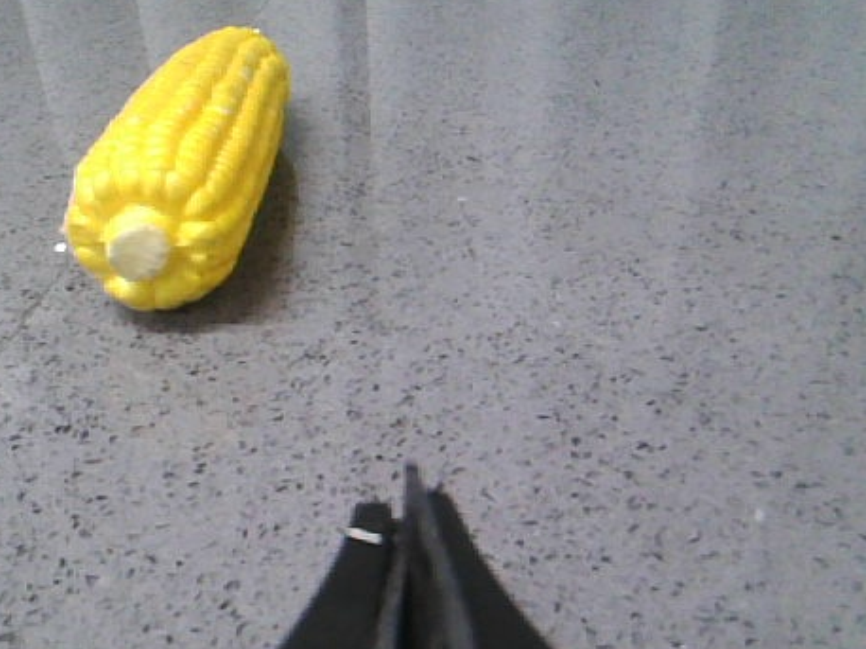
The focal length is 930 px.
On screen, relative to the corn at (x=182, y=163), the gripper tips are lower.
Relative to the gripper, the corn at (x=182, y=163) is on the left.
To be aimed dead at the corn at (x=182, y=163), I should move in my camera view up.
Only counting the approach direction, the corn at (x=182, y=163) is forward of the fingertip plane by 13.9 centimeters.
